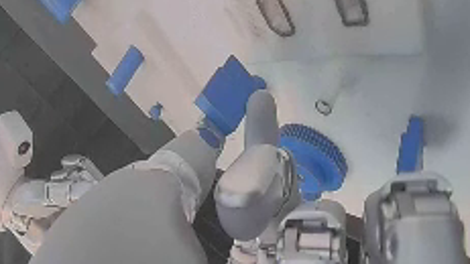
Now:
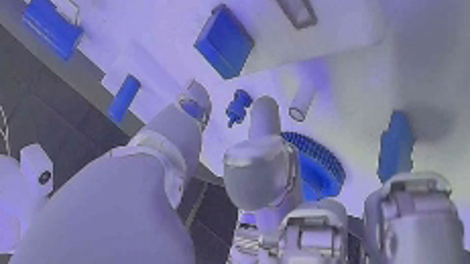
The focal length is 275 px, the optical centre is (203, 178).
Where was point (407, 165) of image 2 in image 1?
[419, 166]
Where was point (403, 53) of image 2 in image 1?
[434, 67]
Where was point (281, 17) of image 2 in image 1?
[332, 12]
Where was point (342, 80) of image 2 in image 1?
[370, 80]
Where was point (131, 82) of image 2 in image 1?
[133, 55]
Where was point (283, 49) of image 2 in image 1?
[325, 43]
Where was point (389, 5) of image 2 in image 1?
[432, 22]
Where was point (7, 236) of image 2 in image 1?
out of view
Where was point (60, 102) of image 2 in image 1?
[33, 72]
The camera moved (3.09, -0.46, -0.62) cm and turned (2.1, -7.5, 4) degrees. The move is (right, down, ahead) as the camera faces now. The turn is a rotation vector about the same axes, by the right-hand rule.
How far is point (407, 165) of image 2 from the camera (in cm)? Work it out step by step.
In image 1: (419, 166)
Lens distortion: too large to triangulate
Depth by eye ≈ 10.5 cm
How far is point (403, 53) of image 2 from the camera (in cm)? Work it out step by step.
In image 1: (434, 67)
Lens distortion: too large to triangulate
Depth by eye ≈ 8.2 cm
